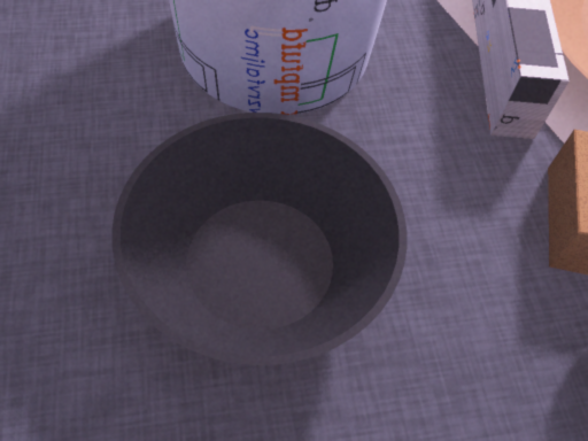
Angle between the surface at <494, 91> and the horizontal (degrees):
90
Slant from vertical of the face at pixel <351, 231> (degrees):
36
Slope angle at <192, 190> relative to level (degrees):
54
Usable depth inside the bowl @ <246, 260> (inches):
1.5
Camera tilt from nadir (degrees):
32
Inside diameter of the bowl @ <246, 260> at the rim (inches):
5.2
